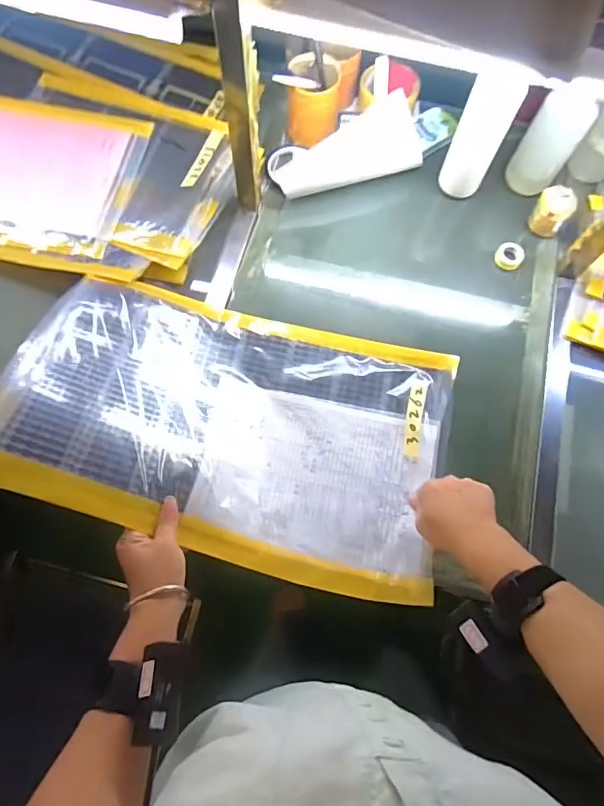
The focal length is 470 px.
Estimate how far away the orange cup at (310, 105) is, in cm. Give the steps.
Edge pixels: (310, 52), (308, 148)
Real span ~ 15.0 cm
Apparent span = sqrt((310 - 308)**2 + (148 - 52)**2) = 96 px
Depth = focal length * real span / apparent span = 470 * 15.0 / 96 = 73.4 cm
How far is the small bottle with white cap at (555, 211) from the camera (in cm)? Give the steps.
Edge pixels: (565, 186), (539, 237)
Real span ~ 8.7 cm
Apparent span = sqrt((565 - 539)**2 + (237 - 186)**2) = 57 px
Depth = focal length * real span / apparent span = 470 * 8.7 / 57 = 71.7 cm
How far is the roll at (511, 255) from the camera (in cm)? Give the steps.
Edge pixels: (493, 256), (525, 256)
Real span ~ 4.8 cm
Apparent span = 525 - 493 = 32 px
Depth = focal length * real span / apparent span = 470 * 4.8 / 32 = 70.5 cm
